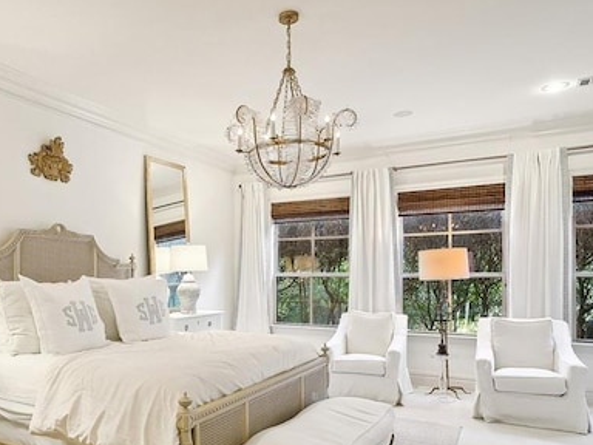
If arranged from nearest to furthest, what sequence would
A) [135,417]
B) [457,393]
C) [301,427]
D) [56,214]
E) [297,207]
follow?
[135,417], [301,427], [56,214], [457,393], [297,207]

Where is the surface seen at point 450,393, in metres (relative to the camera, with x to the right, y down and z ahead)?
(1.54, 1.75, 5.38)

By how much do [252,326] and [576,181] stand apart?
3.79m

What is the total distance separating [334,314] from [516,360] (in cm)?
220

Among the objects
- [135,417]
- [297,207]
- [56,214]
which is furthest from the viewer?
[297,207]

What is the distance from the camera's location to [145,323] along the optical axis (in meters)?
3.63

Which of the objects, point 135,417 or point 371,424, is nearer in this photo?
point 135,417

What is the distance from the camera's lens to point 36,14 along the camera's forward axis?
2861mm

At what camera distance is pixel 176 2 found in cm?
284

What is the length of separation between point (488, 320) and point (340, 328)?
1394 mm

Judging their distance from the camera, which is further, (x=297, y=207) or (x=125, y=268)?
(x=297, y=207)

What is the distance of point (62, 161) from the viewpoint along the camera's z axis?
4086 millimetres

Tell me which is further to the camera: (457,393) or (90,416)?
(457,393)

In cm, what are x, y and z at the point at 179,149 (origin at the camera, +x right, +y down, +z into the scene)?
(-133, -82, 569)

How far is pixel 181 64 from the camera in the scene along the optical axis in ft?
12.0

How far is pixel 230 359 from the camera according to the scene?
2.79 metres

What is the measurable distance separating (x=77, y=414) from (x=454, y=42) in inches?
128

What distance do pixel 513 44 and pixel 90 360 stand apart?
3339 mm

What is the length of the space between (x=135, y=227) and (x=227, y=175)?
2047 mm

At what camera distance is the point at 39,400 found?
2508 millimetres

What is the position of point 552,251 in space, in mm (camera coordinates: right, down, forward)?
(2415, 298, 5339)

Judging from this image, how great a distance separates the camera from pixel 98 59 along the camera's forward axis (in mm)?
3501

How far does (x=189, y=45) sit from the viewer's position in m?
3.37
